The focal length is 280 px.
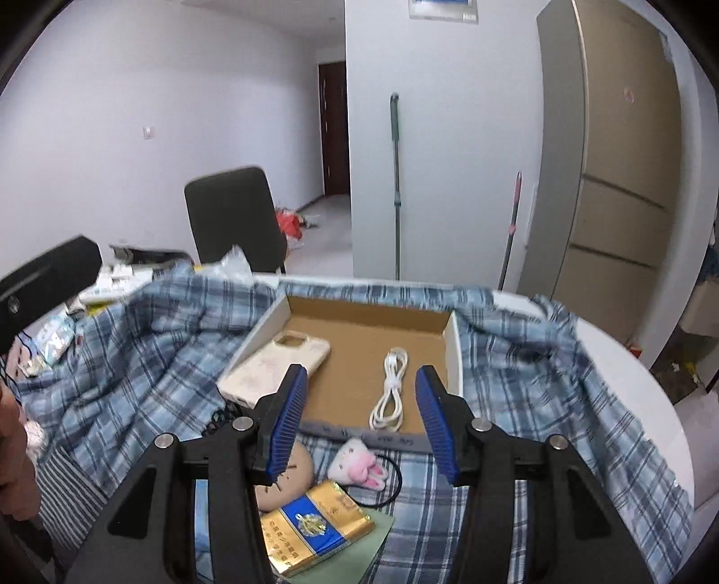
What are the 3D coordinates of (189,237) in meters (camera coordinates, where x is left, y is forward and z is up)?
(1.270, 1.762, 0.472)

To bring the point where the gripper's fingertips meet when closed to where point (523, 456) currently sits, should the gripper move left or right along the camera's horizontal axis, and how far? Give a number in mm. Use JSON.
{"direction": "right", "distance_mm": 49}

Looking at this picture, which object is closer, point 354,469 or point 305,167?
point 354,469

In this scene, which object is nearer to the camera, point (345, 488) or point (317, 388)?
point (345, 488)

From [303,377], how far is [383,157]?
4.360 ft

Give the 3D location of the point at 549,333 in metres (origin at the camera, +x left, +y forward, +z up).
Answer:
(-0.244, 0.289, -0.042)

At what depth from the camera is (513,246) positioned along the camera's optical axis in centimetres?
126.0

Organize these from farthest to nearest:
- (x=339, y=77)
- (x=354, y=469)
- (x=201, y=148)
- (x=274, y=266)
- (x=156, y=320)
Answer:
(x=339, y=77) → (x=201, y=148) → (x=274, y=266) → (x=156, y=320) → (x=354, y=469)

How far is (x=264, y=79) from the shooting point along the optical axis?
2080 millimetres

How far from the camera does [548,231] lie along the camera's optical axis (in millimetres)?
940

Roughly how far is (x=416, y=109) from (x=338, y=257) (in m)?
1.465

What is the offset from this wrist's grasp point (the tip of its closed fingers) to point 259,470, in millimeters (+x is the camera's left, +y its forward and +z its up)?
(28, -68, -10)

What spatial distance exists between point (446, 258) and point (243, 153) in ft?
6.769

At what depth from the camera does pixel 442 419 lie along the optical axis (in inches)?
3.23

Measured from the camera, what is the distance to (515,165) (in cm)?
104.4

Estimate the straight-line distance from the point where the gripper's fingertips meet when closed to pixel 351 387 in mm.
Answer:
184

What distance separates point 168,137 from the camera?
1318 mm

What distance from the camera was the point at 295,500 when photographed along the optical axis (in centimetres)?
17.6

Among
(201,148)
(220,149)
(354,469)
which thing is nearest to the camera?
(354,469)

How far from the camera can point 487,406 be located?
0.261 meters

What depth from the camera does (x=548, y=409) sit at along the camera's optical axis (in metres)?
0.237

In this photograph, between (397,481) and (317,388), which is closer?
(397,481)

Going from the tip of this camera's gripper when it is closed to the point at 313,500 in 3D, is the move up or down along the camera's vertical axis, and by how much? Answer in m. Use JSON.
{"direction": "down", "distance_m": 0.124}

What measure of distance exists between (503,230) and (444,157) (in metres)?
0.467

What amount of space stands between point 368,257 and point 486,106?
1.033m

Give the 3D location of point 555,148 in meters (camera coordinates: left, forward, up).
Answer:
(-0.813, 0.793, 0.626)

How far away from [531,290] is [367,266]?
0.896 m
